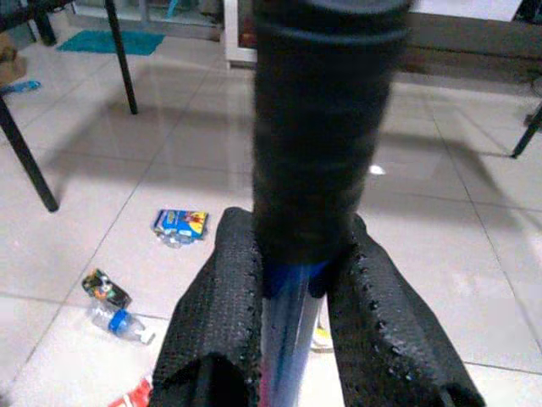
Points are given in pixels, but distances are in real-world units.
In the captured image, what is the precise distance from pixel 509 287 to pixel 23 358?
1.152 meters

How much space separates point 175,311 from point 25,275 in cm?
100.6

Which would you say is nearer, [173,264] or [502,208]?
[173,264]

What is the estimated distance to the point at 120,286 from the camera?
844mm

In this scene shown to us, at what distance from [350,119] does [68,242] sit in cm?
104.9

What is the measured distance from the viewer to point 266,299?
0.086 metres

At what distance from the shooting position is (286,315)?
88 mm

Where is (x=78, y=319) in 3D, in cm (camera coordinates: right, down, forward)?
(-43.7, 27.1, 78.2)

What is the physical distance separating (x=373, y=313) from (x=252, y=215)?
3.2 cm

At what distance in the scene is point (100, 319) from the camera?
2.492 feet

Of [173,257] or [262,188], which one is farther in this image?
[173,257]

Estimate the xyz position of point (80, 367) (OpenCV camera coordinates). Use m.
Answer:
(-0.390, 0.344, 0.707)

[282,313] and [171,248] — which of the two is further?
[171,248]

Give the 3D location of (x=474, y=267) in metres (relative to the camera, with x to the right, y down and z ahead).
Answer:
(0.553, 0.184, 0.934)

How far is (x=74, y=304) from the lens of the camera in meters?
0.807

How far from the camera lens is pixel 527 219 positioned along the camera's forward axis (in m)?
1.075

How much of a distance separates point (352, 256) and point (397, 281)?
1.1cm

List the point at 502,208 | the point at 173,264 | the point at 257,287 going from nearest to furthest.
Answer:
the point at 257,287
the point at 173,264
the point at 502,208

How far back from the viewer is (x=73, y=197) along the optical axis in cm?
105.4

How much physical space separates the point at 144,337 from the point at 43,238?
0.444m

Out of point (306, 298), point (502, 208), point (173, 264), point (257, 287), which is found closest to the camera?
point (257, 287)

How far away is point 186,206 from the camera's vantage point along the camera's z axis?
1048 mm

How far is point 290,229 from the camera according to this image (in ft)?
0.223
